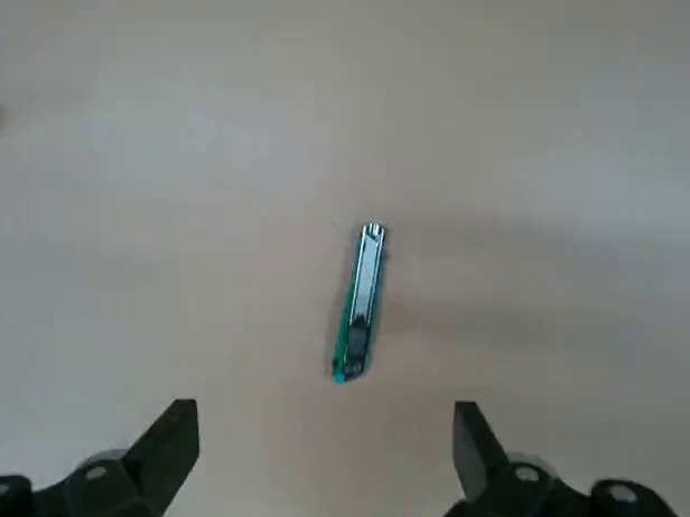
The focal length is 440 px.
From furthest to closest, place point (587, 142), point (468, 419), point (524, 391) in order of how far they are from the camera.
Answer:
point (524, 391) > point (587, 142) > point (468, 419)

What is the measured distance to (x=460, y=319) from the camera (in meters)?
0.45

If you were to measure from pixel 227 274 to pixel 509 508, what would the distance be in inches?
15.89

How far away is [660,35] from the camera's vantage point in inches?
15.92

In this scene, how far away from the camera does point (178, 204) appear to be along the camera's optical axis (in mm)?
445

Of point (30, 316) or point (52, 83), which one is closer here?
point (52, 83)

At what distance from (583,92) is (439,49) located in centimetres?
14.4

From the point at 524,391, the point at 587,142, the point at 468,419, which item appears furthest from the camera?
the point at 524,391

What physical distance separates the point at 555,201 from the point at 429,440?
28.7 cm

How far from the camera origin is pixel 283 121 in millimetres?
430

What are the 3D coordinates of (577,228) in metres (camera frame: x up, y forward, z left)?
(0.030, 0.434, -0.235)

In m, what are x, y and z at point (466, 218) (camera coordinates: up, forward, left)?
(0.040, 0.437, -0.122)

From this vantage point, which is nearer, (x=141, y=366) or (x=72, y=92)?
(x=72, y=92)

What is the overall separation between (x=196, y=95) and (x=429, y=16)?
0.774ft

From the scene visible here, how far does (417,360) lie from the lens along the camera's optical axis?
46.1cm

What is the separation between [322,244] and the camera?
446 millimetres

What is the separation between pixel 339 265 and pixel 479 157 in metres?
0.18

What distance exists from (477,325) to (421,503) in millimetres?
218

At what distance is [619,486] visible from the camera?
0.09 meters

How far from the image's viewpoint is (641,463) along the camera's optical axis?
0.47m

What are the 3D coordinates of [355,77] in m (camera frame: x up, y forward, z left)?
(0.174, 0.421, -0.010)

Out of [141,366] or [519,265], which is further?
[141,366]

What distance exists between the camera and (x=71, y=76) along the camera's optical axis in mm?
430
